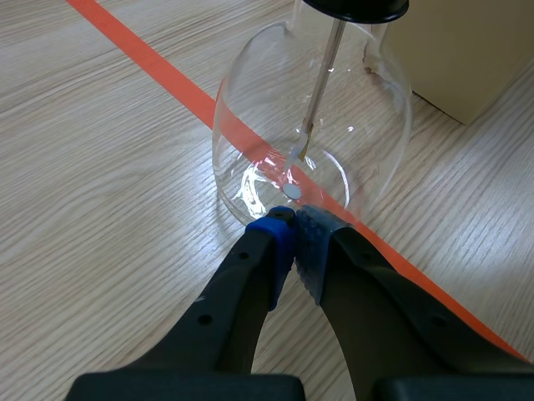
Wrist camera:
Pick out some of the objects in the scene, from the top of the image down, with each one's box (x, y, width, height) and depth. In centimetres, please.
1. red tape strip: [67, 0, 459, 360]; 25.0 cm
2. cardboard box: [384, 0, 150, 124]; 22.6 cm

